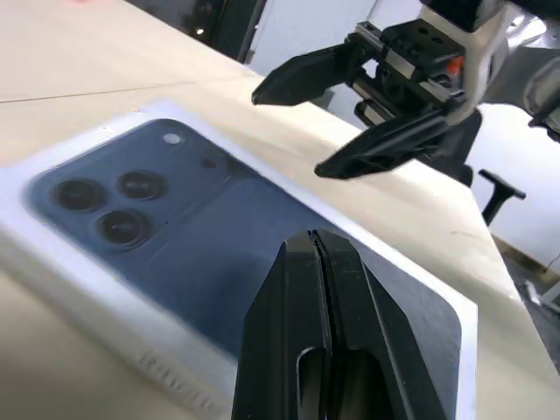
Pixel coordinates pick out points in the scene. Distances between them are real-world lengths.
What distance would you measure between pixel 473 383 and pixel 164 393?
13.4cm

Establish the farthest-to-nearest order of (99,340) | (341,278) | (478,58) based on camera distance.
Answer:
(478,58)
(99,340)
(341,278)

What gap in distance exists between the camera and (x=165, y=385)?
0.105m

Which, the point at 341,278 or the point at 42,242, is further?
the point at 42,242

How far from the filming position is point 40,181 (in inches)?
5.21

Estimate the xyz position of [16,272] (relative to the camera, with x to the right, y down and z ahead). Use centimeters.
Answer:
(-9.0, 2.1, 11.5)

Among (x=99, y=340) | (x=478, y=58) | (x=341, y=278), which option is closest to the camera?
(x=341, y=278)

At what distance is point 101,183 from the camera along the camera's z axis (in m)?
0.141

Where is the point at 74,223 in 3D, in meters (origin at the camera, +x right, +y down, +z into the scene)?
(-0.075, 0.004, 0.124)

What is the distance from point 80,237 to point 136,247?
0.020 meters

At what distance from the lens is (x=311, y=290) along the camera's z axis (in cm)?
6.6

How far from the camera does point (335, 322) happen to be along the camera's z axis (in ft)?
0.199

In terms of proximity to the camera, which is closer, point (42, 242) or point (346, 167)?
point (42, 242)

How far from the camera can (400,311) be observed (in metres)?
0.067

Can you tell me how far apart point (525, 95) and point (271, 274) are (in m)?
0.246

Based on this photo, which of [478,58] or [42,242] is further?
[478,58]

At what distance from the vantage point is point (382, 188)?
14.47 inches

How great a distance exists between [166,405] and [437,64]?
18.5cm

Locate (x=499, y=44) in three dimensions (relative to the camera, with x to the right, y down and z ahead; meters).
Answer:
(0.111, -0.085, 0.171)

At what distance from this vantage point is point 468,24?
16.4cm

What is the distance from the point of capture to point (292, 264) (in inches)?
2.86

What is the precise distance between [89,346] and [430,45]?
19.9 centimetres

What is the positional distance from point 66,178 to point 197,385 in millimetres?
96
